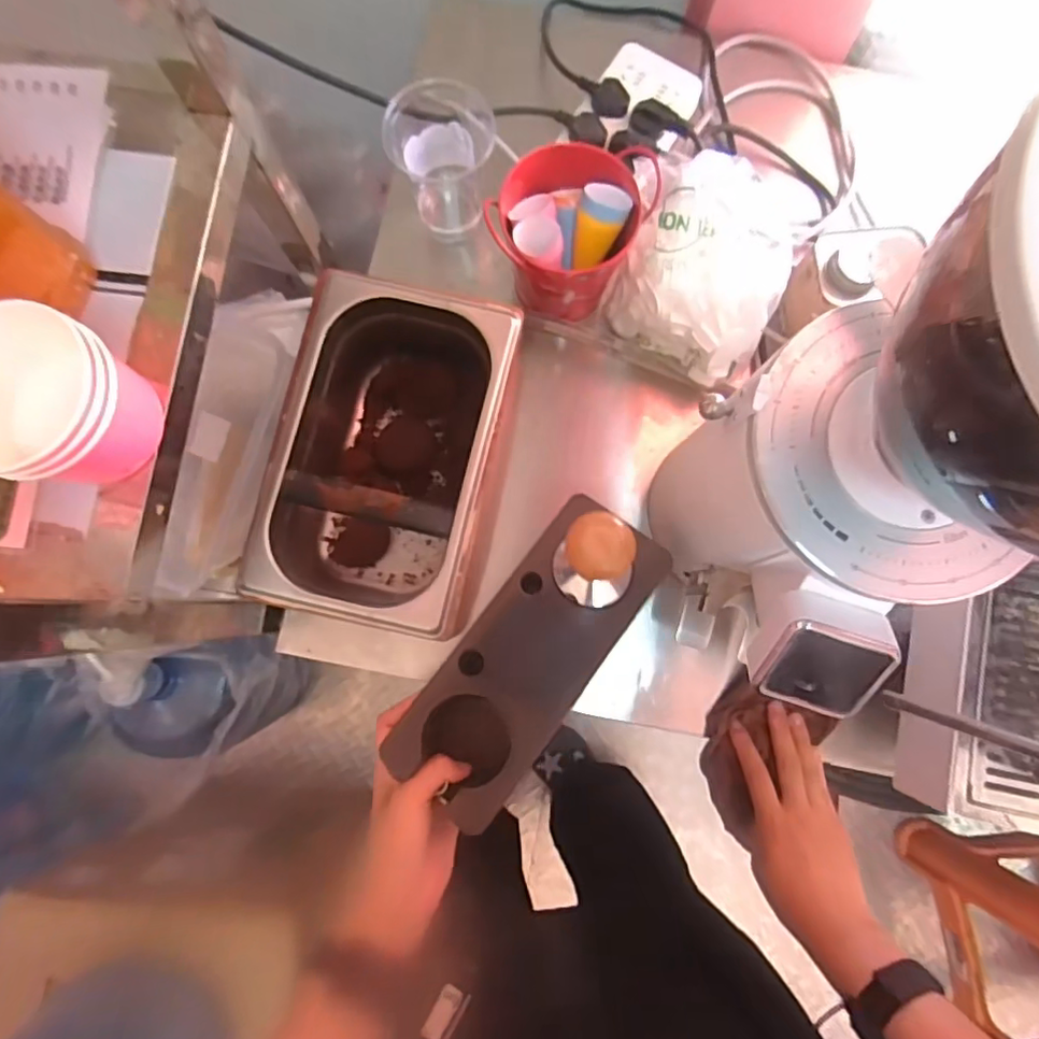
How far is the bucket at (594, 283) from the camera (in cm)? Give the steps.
Edges: (572, 142), (572, 323)
True size ≈ 16.0 cm
Apparent size = 323 - 142 = 181 px
Focal length ≈ 620 px
Depth = focal length × true size / apparent size = 620 × 16.0 / 181 = 54.8 cm
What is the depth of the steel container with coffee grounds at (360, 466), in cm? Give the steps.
Edges: (420, 289), (351, 618)
True size ≈ 28.5 cm
Apparent size = √((420 - 351)² + (618 - 289)²) = 336 px
Depth = focal length × true size / apparent size = 620 × 28.5 / 336 = 52.6 cm
